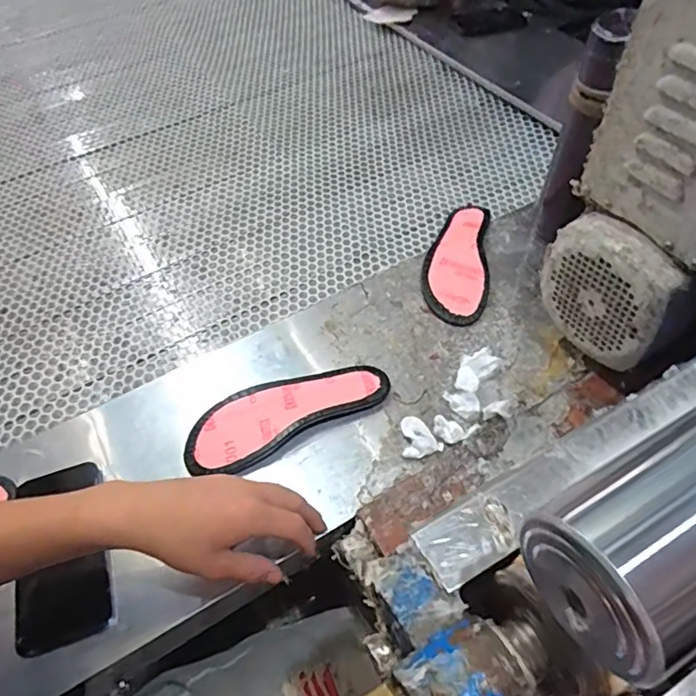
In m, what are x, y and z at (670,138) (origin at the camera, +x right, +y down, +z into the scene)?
(0.250, -0.163, 0.433)

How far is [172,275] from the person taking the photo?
2.532ft

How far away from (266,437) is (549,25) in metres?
1.107

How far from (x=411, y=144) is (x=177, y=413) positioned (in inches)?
24.09

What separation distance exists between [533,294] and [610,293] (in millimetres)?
166

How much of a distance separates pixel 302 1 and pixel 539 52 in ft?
1.770

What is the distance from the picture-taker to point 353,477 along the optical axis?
0.545 meters

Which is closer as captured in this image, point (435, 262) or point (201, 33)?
point (435, 262)

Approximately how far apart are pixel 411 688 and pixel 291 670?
0.356m

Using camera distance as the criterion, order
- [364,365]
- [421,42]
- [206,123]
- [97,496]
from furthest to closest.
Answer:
[421,42] > [206,123] > [364,365] > [97,496]

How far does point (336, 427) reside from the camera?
58.6cm

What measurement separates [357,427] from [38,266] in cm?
51.7

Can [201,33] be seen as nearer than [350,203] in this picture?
No

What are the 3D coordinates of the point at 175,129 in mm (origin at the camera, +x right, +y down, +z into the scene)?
(-302, -381, 974)

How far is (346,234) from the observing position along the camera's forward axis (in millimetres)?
803

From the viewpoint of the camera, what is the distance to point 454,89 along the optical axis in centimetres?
101.7

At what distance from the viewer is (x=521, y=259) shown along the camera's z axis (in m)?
0.721

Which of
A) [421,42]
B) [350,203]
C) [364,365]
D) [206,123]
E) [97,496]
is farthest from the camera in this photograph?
[421,42]

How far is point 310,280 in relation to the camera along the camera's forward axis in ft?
2.486

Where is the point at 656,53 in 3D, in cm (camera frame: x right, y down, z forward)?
(22.9, -21.9, 41.5)

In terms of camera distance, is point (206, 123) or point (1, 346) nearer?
point (1, 346)

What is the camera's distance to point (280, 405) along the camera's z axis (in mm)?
581

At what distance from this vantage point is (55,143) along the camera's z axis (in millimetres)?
956
